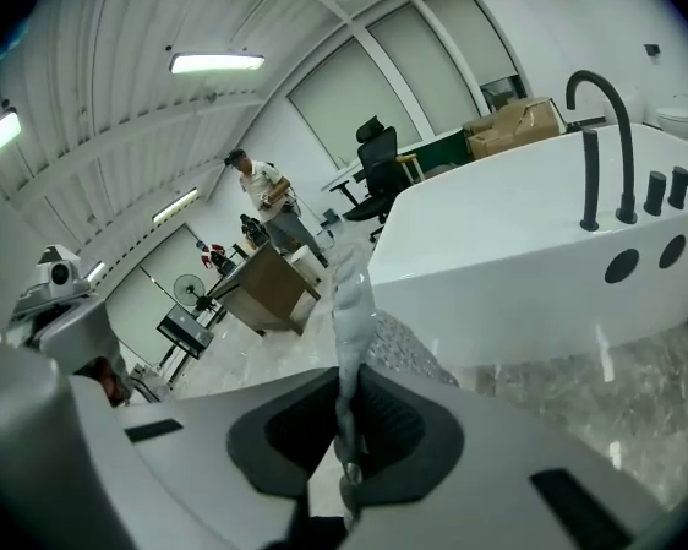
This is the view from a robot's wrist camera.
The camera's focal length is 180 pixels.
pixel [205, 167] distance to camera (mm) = 3205
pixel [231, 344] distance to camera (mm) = 2447
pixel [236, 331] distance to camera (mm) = 2712
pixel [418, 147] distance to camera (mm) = 2045
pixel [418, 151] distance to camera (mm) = 2073
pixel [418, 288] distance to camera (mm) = 454
